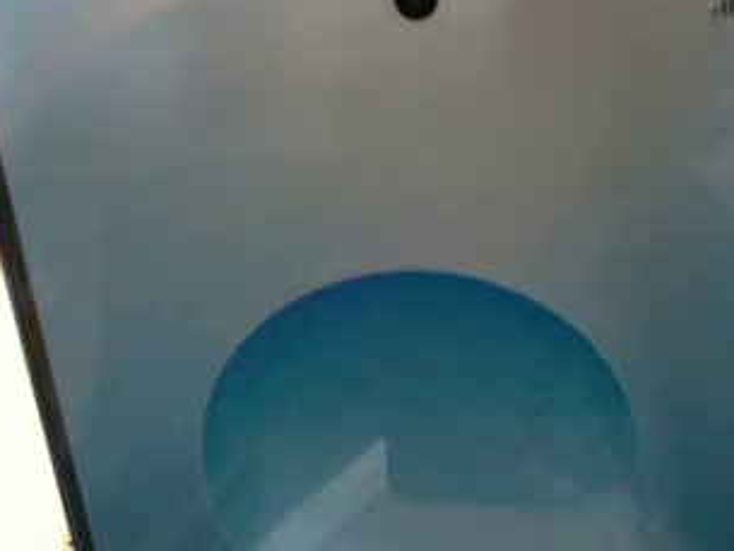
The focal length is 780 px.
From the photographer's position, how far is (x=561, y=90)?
0.06 metres

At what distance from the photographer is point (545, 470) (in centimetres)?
7.5

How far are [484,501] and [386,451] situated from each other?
1.2 cm

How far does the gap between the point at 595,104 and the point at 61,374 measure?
0.06 meters

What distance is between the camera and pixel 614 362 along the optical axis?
0.07 m

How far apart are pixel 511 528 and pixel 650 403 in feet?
0.07

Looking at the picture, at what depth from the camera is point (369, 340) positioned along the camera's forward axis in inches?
2.87

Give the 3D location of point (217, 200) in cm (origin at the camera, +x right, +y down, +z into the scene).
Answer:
(-1.3, -0.6, 7.0)

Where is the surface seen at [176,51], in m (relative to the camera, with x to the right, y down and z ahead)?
(-0.015, -0.018, 0.067)

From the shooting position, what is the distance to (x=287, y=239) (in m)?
0.07

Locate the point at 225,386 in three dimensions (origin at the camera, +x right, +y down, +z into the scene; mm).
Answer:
(-13, 11, 76)

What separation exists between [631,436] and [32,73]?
2.45 inches

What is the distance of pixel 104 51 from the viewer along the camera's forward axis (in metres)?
0.07

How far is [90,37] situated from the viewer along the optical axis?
6.7 centimetres

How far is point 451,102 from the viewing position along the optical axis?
2.54 inches

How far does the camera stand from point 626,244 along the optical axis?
6.6 cm

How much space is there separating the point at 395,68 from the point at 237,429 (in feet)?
0.12
